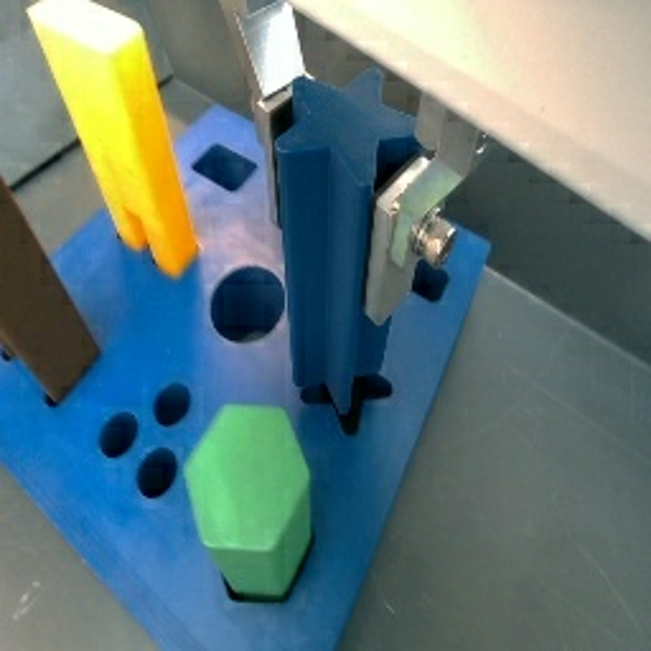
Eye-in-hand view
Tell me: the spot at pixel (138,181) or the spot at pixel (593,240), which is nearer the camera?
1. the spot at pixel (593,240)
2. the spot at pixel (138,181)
2
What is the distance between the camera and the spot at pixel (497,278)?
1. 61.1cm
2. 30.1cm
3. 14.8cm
2
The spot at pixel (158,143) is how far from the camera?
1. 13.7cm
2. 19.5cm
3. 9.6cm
2
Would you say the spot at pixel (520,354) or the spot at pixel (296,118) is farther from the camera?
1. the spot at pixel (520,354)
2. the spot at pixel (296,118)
1
